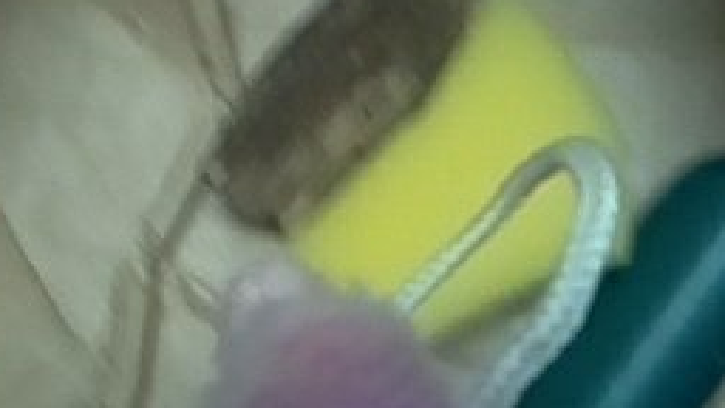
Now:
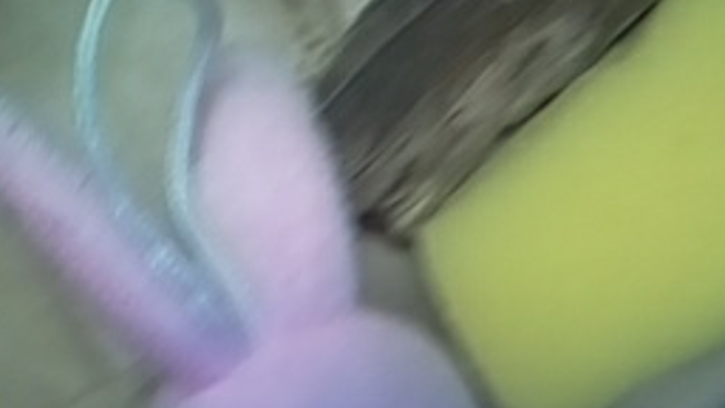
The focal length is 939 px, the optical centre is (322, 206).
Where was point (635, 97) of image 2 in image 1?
[433, 124]
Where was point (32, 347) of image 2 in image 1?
[22, 326]
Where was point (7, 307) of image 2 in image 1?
[1, 298]
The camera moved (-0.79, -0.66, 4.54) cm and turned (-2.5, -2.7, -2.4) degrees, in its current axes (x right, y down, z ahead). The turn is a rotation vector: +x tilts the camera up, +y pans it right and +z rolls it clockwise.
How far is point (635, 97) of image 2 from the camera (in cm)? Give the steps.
In image 1: (433, 124)
Lens distortion: small
Corrected for the turn = (433, 124) rotated by (2.5, 2.7, 2.4) degrees = (483, 88)
Disparity in x = 483 − 635 = -152 px
Pixels from centre = 483 − 322 = 161 px
Depth = (focal length × move right − pixels from centre × move ahead) / disparity = (939 × (-0.79) − 161 × 4.54) / (-152) = (-741.81 − 730.94) / (-152) = -1472.75 / (-152) = 9.7 cm
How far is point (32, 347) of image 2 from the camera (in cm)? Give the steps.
In image 1: (22, 326)
Lens distortion: small
Corrected for the turn = (22, 326) rotated by (2.5, 2.7, 2.4) degrees = (67, 272)
Disparity in y = 272 − 347 = -75 px
Pixels from centre = 272 − 206 = 66 px
Depth = (focal length × move down − pixels from centre × move ahead) / disparity = (939 × (-0.66) − 66 × 4.54) / (-75) = (-619.74 − 299.64) / (-75) = -919.38 / (-75) = 12.3 cm
